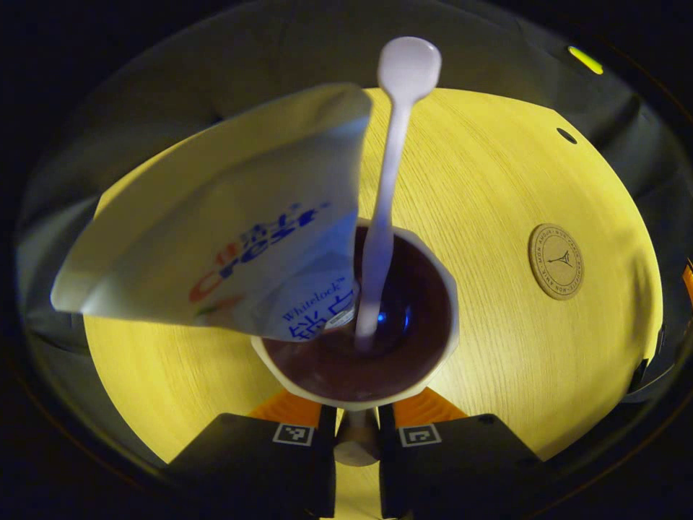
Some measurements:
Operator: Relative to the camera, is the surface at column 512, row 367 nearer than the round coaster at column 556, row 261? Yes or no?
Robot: Yes
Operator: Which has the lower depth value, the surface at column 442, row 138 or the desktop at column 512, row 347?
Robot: The desktop at column 512, row 347
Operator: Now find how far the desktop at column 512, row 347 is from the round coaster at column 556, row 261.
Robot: 12.2 cm
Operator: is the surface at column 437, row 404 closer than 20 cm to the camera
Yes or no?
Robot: Yes
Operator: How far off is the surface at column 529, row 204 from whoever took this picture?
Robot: 20.0 cm
